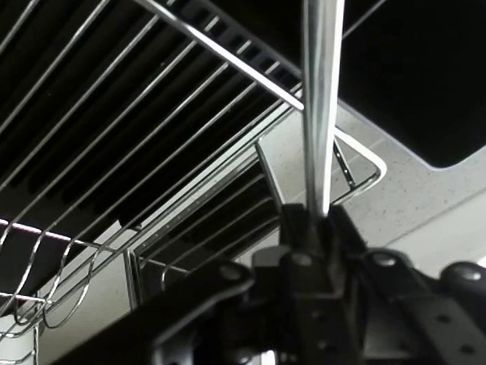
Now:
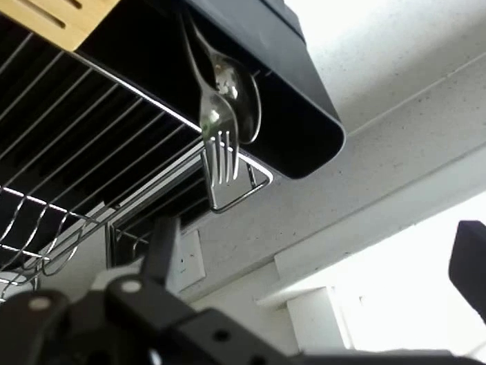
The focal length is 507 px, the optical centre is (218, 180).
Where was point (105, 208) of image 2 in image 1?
[122, 230]
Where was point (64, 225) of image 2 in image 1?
[68, 257]
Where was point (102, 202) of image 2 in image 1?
[117, 223]
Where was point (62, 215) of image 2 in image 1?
[64, 244]
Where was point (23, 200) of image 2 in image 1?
[8, 229]
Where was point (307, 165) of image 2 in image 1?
[470, 136]
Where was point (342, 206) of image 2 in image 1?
[430, 201]
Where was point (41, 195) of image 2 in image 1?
[32, 220]
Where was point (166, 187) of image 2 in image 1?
[207, 195]
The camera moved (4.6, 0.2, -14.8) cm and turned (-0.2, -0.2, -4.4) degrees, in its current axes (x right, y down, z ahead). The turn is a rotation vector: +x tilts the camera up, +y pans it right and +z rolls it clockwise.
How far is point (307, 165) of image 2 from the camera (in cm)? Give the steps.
Match in image 1: (470, 136)
Lens distortion: small
Corrected for the turn = (470, 136) rotated by (0.2, 0.2, 4.4) degrees = (475, 154)
Disparity in x = 475 − 307 = 168 px
Pixels from centre = 475 − 218 = 257 px
Depth = (focal length × move right − pixels from centre × move ahead) ÷ disparity = (507 × 4.6 − 257 × (-14.8)) ÷ 168 = (2332.2 − (-3803.6)) ÷ 168 = 6135.8 ÷ 168 = 36.5 cm
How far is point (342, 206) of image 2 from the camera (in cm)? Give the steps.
Match in image 1: (430, 201)
Lens distortion: small
Corrected for the turn = (430, 201) rotated by (0.2, 0.2, 4.4) degrees = (430, 216)
Disparity in x = 430 − 342 = 88 px
Pixels from centre = 430 − 218 = 212 px
Depth = (focal length × move right − pixels from centre × move ahead) ÷ disparity = (507 × 4.6 − 212 × (-14.8)) ÷ 88 = (2332.2 − (-3137.6)) ÷ 88 = 5469.8 ÷ 88 = 62.2 cm
